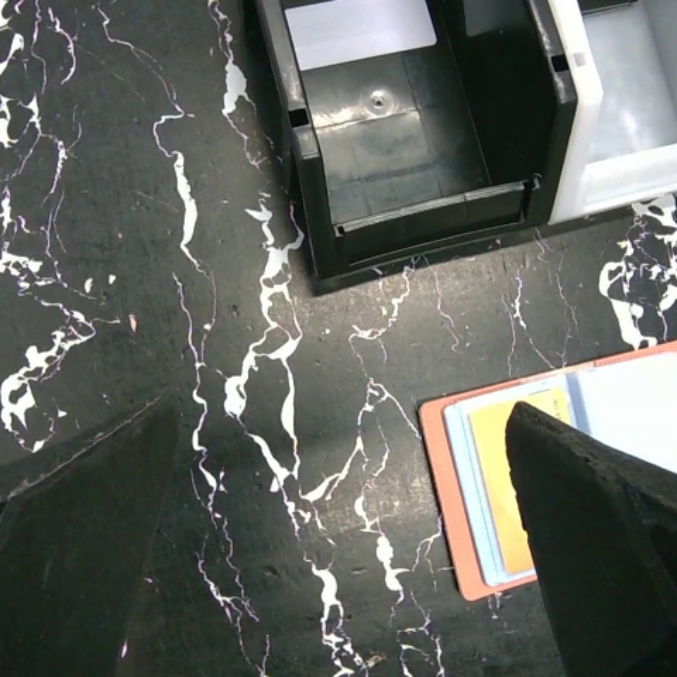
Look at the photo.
Relative to the end effector, the yellow-orange card at pixel column 490, row 419 falls on the right.
